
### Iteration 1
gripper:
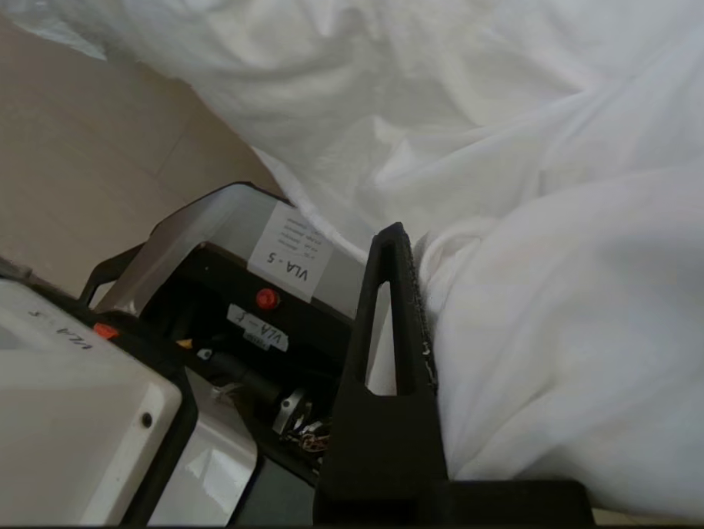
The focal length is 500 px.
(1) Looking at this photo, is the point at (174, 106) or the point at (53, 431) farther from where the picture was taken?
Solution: The point at (174, 106).
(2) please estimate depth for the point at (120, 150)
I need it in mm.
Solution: 1046 mm.
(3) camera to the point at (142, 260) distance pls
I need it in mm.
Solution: 787 mm.
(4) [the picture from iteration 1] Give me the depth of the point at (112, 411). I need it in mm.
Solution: 315 mm.
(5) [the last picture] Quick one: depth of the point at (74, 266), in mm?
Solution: 1080 mm.

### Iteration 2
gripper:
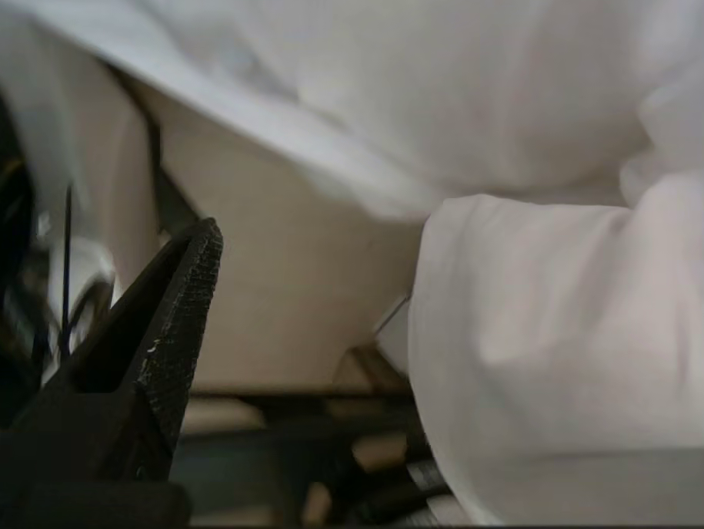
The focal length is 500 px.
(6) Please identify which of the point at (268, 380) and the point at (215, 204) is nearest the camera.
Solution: The point at (215, 204).
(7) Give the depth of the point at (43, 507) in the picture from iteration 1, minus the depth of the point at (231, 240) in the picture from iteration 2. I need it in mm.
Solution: -450 mm.
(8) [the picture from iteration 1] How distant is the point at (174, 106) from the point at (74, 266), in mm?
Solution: 403 mm.

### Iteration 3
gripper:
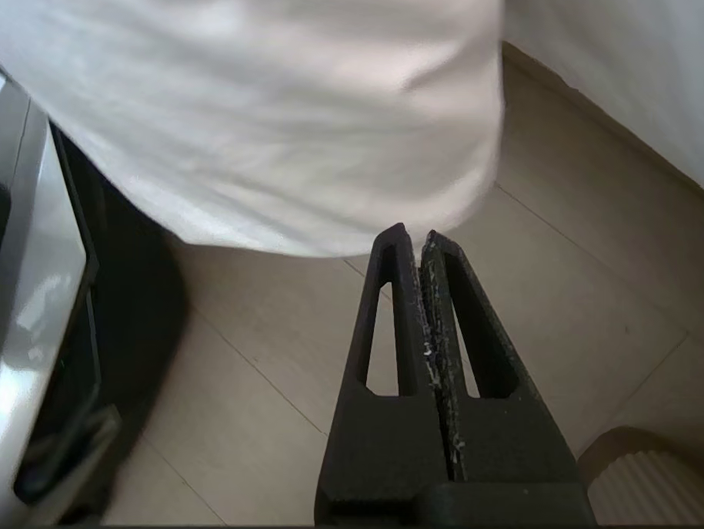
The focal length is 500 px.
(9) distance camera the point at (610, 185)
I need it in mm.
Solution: 582 mm.
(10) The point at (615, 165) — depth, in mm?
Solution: 580 mm.
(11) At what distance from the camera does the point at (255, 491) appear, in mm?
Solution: 721 mm.
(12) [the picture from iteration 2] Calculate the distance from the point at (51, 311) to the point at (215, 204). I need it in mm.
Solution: 294 mm.
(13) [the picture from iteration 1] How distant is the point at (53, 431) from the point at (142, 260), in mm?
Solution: 539 mm.
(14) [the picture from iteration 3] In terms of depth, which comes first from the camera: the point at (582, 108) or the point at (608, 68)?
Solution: The point at (608, 68).
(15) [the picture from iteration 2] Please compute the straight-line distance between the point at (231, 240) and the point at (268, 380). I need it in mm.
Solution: 300 mm.
